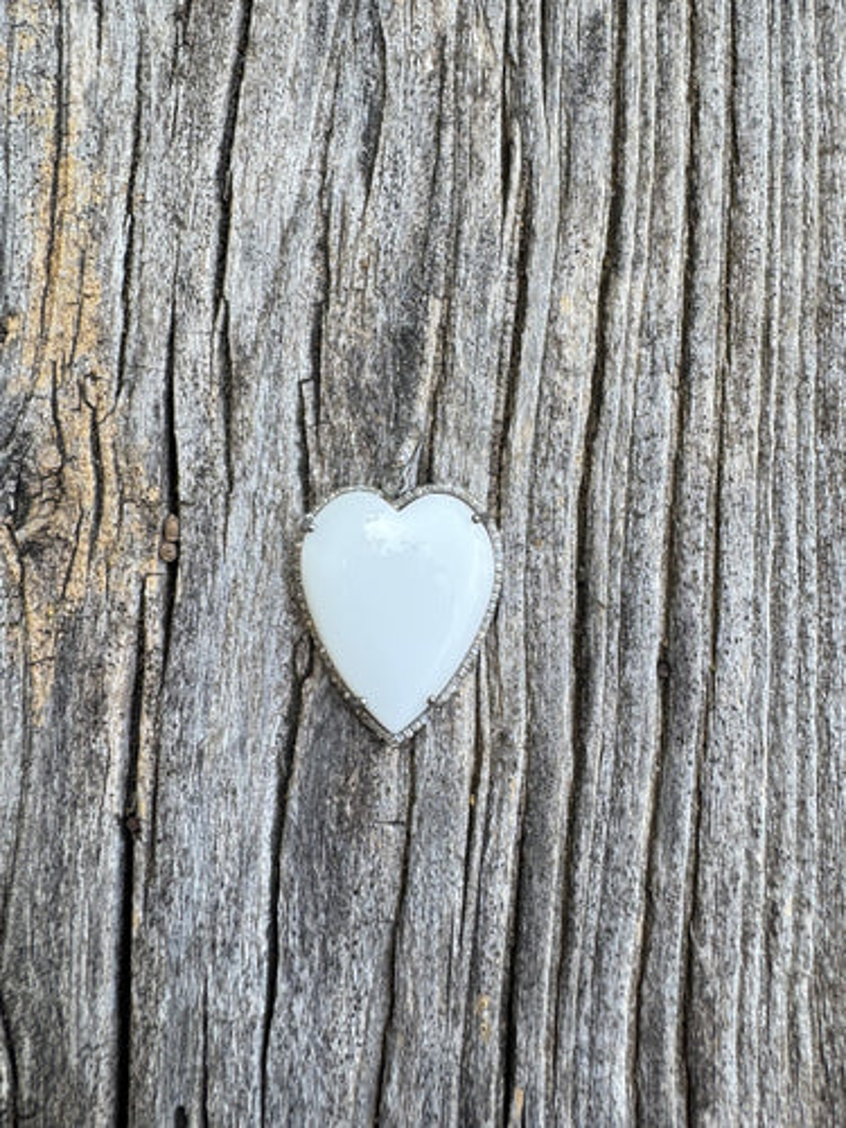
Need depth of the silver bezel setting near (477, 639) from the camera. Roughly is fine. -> around 17 centimeters
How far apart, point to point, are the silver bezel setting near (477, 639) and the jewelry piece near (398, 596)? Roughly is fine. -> around 1 centimeter
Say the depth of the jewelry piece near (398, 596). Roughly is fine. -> around 17 centimeters
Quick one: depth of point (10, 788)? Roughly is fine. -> around 17 centimeters
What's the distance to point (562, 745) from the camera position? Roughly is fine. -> around 17 centimeters
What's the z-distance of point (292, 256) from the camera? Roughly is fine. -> around 17 centimeters
